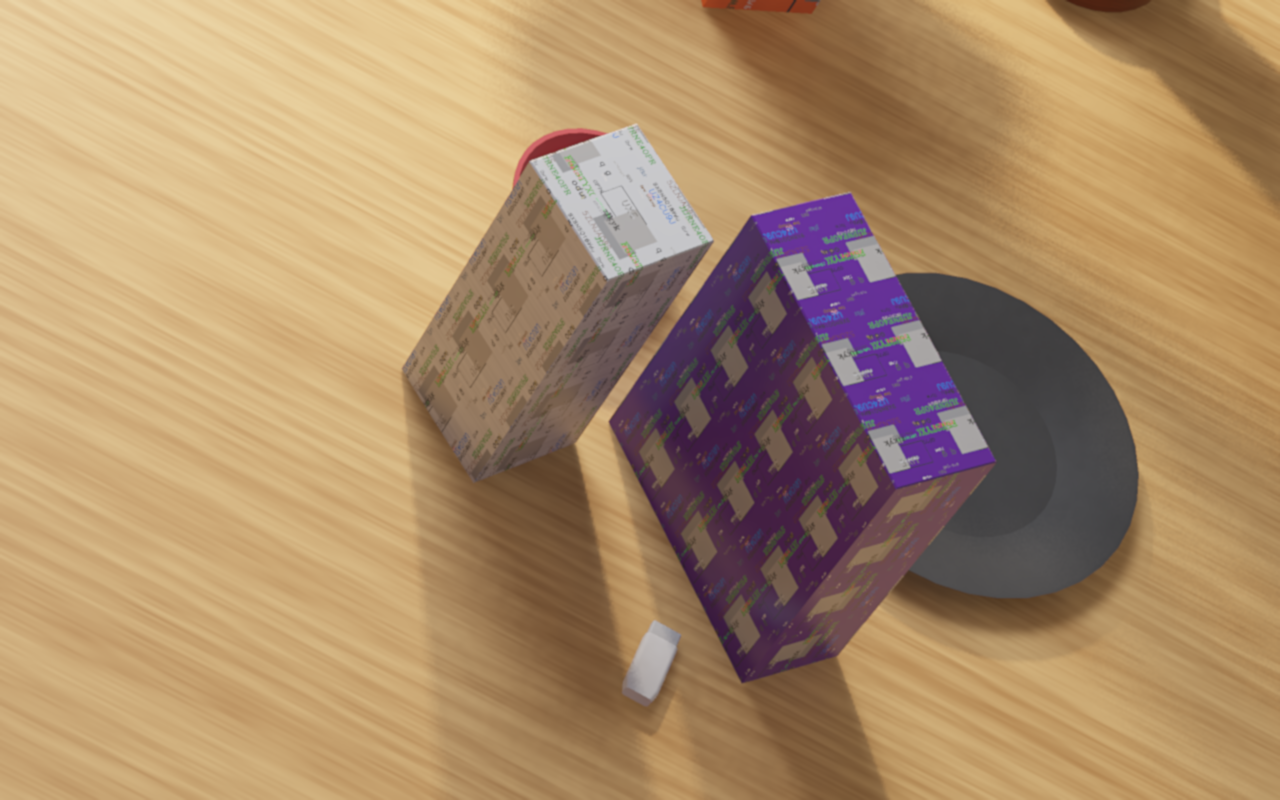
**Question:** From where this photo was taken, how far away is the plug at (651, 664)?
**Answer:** 2.67 metres

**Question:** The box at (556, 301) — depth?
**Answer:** 2.58 metres

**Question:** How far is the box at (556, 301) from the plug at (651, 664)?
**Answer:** 0.21 metres

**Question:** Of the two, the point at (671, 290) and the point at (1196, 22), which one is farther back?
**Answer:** The point at (1196, 22)

